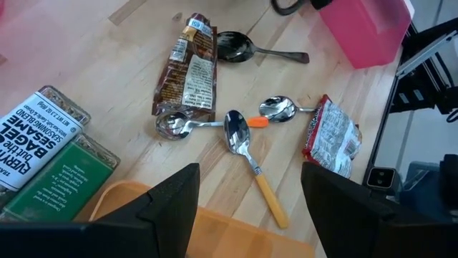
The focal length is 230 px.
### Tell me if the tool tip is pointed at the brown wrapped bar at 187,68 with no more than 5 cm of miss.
No.

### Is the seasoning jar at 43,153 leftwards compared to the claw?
Yes.

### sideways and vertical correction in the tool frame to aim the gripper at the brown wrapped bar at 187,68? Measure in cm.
Left by 6.2 cm, then up by 3.1 cm.

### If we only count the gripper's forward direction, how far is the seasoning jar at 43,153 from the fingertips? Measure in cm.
6.2 cm.

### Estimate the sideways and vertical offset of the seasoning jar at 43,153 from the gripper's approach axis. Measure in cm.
Left by 15.4 cm, then down by 2.1 cm.

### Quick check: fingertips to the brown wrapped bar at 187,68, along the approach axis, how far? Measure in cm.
18.7 cm.

